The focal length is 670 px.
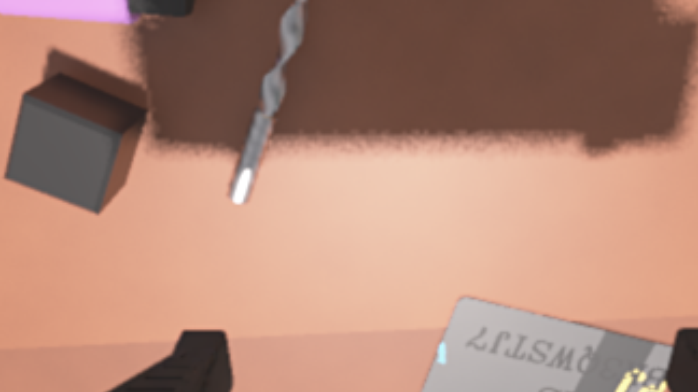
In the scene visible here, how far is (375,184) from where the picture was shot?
0.681ft

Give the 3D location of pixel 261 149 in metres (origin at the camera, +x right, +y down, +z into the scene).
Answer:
(-0.025, -0.013, 0.198)

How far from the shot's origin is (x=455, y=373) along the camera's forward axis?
23.4 cm

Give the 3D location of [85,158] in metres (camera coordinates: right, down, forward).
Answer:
(-0.068, -0.009, 0.181)

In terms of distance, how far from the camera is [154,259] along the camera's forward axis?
22.1cm

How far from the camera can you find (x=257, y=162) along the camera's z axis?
200 millimetres

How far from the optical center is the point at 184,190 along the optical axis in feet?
0.693

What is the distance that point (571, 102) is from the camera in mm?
195

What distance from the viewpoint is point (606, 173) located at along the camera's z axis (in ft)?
0.666

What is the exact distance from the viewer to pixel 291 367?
0.237 m
